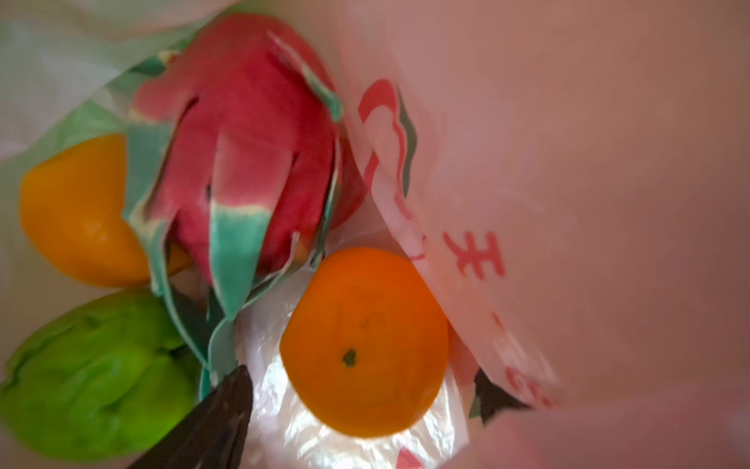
Operator: Always grabbing the rightmost remaining item in view, which of the orange at [365, 341] or the pink dragon fruit at [251, 154] gets picked second?
Robot: the pink dragon fruit
Operator: To narrow the gap between the orange at [365, 341] and the pink dragon fruit at [251, 154] by nudging only the pink dragon fruit at [251, 154], which side of the pink dragon fruit at [251, 154] do you touch, right or left, in the camera's view?
Robot: left
